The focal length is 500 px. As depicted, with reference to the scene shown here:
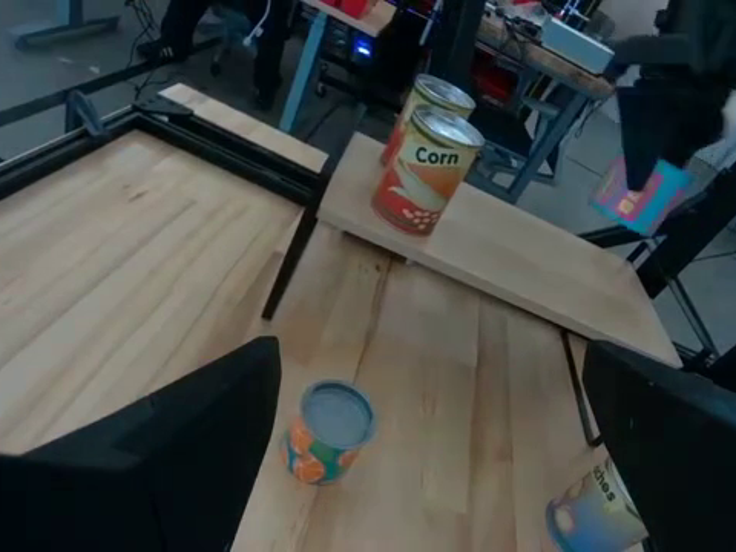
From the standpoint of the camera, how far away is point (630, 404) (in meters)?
0.09

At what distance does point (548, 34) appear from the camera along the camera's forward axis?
1.96m

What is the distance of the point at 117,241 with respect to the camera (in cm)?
52.5

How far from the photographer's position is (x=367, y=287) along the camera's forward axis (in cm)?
62.9

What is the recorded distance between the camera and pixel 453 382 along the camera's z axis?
559mm

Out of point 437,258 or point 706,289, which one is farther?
point 706,289

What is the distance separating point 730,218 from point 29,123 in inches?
91.36

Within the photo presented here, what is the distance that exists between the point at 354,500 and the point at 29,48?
9.264 feet

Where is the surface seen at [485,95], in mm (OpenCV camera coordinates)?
(645, -988, 2692)

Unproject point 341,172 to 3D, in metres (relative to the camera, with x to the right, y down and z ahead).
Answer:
(-0.026, -0.102, 0.491)

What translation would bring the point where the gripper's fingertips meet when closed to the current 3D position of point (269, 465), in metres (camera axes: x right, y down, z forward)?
(-0.096, 0.133, 0.296)

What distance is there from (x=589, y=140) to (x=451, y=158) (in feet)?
15.12

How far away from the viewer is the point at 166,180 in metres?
0.63

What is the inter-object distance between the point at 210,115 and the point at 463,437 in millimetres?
603

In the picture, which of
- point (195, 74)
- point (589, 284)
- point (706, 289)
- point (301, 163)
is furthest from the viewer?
point (706, 289)

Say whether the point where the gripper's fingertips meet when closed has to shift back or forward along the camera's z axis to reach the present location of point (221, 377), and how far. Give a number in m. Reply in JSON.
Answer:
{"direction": "back", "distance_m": 0.025}

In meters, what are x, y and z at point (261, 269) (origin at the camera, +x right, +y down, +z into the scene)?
(-0.121, -0.008, 0.577)

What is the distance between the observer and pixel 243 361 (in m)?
0.09

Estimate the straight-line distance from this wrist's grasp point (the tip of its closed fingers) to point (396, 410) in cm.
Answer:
40.7

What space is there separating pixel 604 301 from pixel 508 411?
0.538ft

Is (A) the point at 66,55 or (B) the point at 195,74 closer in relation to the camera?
(A) the point at 66,55

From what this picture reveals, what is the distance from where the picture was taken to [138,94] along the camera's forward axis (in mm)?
2494

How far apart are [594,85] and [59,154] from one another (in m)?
2.05

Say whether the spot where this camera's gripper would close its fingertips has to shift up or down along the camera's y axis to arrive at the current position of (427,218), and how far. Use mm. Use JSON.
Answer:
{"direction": "up", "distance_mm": 72}

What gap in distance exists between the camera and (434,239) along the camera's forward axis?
18.53 inches

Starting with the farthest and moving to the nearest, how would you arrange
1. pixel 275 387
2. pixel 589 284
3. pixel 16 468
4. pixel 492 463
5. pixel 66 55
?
1. pixel 66 55
2. pixel 589 284
3. pixel 492 463
4. pixel 275 387
5. pixel 16 468
